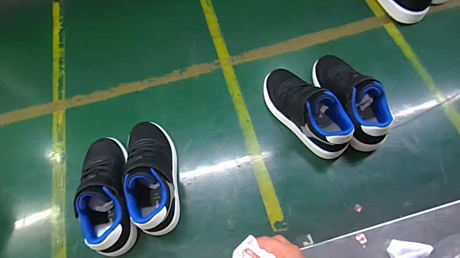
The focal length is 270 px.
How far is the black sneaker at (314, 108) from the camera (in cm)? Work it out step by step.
Edge pixels: (269, 73), (347, 146)
Real size across the view ≈ 18.6 cm
Size in the image = √((347 - 269)² + (146 - 73)²) = 107 px
Distance from the camera = focal length × real size / size in the image = 270 × 18.6 / 107 = 46.9 cm
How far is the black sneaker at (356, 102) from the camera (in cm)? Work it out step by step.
Edge pixels: (323, 55), (378, 148)
Real size across the view ≈ 18.6 cm
Size in the image = √((378 - 323)² + (148 - 55)²) = 108 px
Distance from the camera = focal length × real size / size in the image = 270 × 18.6 / 108 = 46.5 cm
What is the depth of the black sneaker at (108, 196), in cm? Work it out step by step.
Edge pixels: (99, 138), (115, 256)
Real size across the view ≈ 19.1 cm
Size in the image = √((115 - 99)² + (256 - 138)²) = 119 px
Distance from the camera = focal length × real size / size in the image = 270 × 19.1 / 119 = 43.3 cm
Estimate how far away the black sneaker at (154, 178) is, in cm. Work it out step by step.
Edge pixels: (146, 121), (153, 235)
Real size across the view ≈ 18.9 cm
Size in the image = √((153 - 146)² + (235 - 121)²) = 114 px
Distance from the camera = focal length × real size / size in the image = 270 × 18.9 / 114 = 44.8 cm
